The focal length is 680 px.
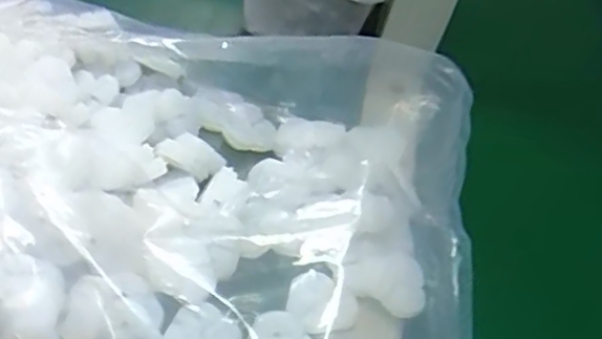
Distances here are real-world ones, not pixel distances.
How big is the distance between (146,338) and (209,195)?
97 millimetres

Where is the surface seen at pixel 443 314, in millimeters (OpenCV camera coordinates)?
(72, 76, 373)

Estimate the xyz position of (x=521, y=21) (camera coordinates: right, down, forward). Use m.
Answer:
(0.273, -0.185, 0.994)

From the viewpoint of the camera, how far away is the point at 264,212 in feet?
1.150

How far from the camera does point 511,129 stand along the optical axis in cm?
69.4

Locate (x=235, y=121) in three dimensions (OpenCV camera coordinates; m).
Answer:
(-0.043, -0.031, 0.449)

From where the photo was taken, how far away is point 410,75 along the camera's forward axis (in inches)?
18.97

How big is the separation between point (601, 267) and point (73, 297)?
590 mm

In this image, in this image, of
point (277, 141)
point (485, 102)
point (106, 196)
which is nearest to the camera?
point (106, 196)

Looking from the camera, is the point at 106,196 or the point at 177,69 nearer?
the point at 106,196

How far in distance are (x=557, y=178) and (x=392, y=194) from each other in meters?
0.344

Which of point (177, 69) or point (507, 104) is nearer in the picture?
point (177, 69)

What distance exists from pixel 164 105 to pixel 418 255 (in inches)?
7.10

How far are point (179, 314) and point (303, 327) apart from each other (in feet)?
0.198

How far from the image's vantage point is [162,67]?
468 mm

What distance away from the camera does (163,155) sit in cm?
39.4

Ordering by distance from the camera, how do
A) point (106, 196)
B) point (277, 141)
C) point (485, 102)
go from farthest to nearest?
point (485, 102)
point (277, 141)
point (106, 196)

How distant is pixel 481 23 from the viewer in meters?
0.955

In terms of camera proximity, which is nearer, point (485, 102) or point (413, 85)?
point (413, 85)

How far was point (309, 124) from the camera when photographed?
1.495ft

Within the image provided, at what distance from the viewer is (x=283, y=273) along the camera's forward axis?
1.238 ft

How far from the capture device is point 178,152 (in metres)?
0.398

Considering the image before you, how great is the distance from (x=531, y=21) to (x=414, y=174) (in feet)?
2.109
